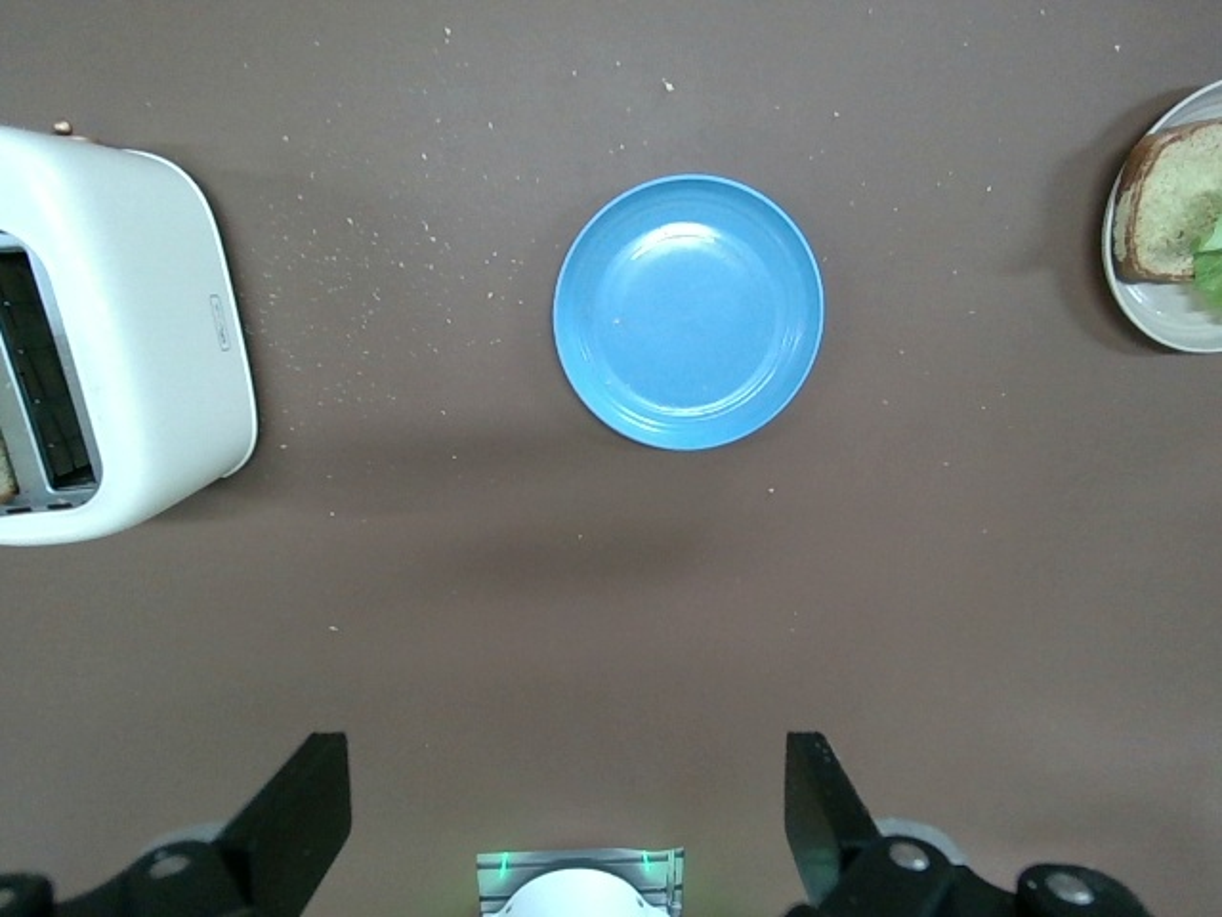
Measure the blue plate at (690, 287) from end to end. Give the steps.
True size: about 19.6 cm
Opposite edges: (688, 176), (688, 447)
Size in the image = 447 - 176 = 271 px
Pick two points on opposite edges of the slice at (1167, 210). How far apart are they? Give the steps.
True size: about 10.3 cm
Opposite edges: (1167, 130), (1167, 279)
Size in the image = 279 - 130 = 149 px
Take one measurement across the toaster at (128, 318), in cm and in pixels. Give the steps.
True size: about 22.6 cm
Opposite edges: (128, 151), (128, 526)
Size in the image = 526 - 151 = 375 px
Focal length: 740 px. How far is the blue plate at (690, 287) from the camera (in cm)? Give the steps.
Distance from the camera = focal length * true size / size in the image = 740 * 19.6 / 271 = 53.5 cm
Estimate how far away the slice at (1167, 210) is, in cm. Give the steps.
Distance from the camera = focal length * true size / size in the image = 740 * 10.3 / 149 = 51.2 cm
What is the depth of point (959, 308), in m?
0.574
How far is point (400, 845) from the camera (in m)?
0.683
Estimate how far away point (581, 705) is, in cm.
65.1
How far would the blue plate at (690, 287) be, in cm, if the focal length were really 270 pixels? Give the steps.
Distance from the camera = focal length * true size / size in the image = 270 * 19.6 / 271 = 19.5 cm
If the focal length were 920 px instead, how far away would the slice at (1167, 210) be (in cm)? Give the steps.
Distance from the camera = focal length * true size / size in the image = 920 * 10.3 / 149 = 63.6 cm
